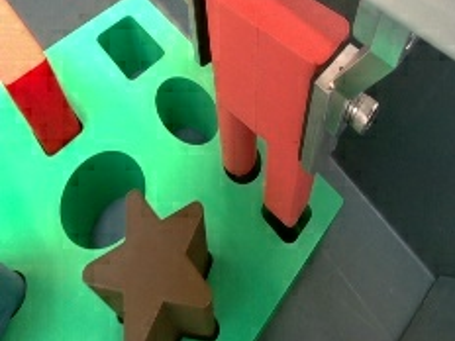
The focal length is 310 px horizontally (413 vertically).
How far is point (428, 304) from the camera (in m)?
0.217
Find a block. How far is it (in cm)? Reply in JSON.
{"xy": [153, 281], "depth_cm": 12.6}
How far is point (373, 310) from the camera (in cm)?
22.4
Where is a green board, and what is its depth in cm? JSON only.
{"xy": [63, 332], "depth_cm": 16.2}
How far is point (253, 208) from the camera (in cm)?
19.7
